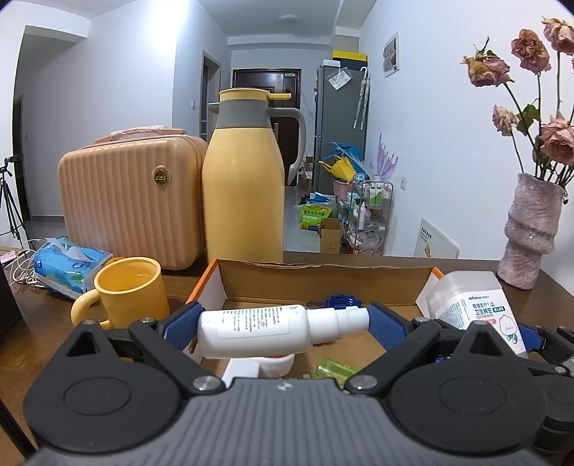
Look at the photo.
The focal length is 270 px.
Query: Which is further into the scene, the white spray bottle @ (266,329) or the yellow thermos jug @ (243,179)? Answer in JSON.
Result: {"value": "yellow thermos jug"}
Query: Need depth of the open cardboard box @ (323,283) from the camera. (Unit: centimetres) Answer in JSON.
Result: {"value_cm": 37.3}
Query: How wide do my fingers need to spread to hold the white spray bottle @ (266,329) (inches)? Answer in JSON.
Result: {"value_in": 1.1}
